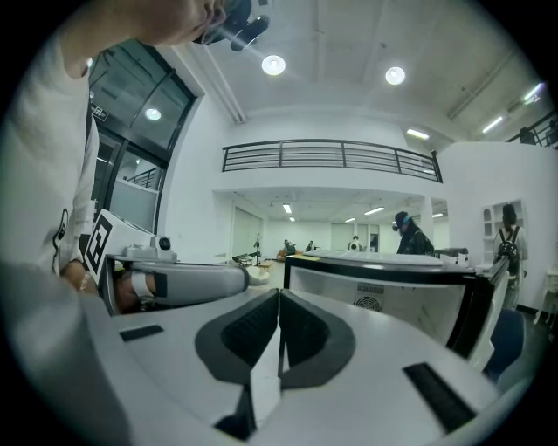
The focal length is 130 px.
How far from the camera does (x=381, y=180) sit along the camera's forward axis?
250.8 cm

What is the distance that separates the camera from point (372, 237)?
674.8 cm

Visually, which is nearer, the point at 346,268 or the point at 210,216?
the point at 346,268

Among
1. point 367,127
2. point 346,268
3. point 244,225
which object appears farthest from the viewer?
point 244,225

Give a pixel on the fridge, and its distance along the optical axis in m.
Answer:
(384,292), 0.326 m

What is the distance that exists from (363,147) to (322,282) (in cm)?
386.8

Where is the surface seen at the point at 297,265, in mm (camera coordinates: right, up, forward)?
(47, -110, 325)

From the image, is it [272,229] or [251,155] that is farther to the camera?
[272,229]

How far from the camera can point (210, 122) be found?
8.673ft

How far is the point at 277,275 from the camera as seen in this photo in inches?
206.03

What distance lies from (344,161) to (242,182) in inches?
100.41

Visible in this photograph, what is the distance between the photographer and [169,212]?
1989 mm

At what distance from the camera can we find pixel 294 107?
316.4cm

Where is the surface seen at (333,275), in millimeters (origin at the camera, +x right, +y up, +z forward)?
(118, -115, 263)

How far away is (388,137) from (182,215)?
5717 mm

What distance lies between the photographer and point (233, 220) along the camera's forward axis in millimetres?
4311

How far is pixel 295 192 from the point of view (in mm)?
3403

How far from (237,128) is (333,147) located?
3.005m
